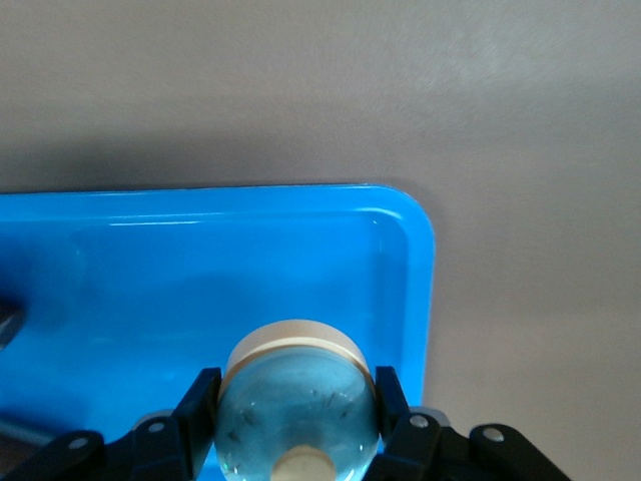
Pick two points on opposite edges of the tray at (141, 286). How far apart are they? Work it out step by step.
Real span ≈ 25.0 cm
Edge pixels: (26, 319), (428, 306)
Span in pixels = √((428 - 26)² + (319 - 306)²) = 402 px
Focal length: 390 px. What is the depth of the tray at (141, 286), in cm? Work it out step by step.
Depth = focal length · real span / span in pixels = 390 · 25.0 / 402 = 24.3 cm
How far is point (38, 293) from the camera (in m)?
0.24
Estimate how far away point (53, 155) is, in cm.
21.4
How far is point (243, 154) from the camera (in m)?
0.22
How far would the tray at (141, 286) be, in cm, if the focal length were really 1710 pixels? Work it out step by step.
Depth = focal length · real span / span in pixels = 1710 · 25.0 / 402 = 106.3 cm
